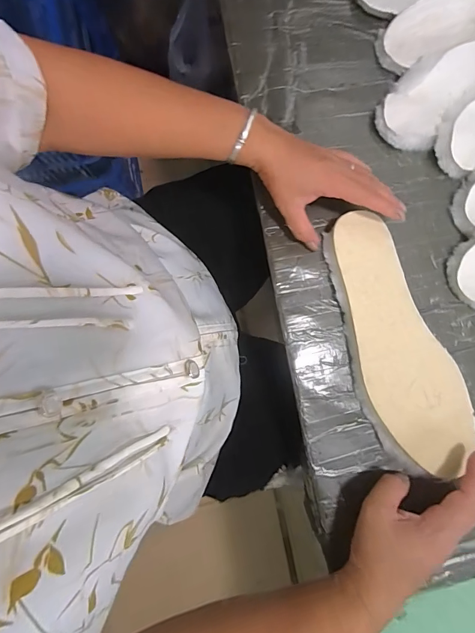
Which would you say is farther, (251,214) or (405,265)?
(251,214)

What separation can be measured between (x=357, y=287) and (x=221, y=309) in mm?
147

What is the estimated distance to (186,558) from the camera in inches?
29.78

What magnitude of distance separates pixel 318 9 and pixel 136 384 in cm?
48.4

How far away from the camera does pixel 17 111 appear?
256 millimetres

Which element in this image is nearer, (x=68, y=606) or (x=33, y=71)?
(x=68, y=606)

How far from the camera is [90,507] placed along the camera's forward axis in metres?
0.225

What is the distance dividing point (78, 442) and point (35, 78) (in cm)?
26.1

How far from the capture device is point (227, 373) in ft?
1.295

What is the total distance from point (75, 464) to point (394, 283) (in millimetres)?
314

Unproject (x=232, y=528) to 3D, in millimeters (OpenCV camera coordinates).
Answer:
(-4, 398, 784)

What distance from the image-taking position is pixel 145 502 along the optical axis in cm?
24.7

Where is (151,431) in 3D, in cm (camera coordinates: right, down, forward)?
(-5.5, 7.2, 25.8)

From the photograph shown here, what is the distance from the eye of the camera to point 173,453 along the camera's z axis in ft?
0.884

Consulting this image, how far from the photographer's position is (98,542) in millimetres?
218

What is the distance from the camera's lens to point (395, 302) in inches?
14.41

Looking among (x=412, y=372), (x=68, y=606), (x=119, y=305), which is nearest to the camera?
(x=68, y=606)

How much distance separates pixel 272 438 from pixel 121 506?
16.64 inches

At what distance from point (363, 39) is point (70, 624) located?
1.903 feet

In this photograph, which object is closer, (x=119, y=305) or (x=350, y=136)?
(x=119, y=305)

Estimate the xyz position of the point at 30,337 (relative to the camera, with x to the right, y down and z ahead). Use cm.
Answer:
(-11.1, 0.8, 20.8)

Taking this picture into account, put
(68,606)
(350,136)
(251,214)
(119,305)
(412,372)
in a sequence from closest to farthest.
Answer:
(68,606) → (119,305) → (412,372) → (350,136) → (251,214)

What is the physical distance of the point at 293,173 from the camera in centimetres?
33.7
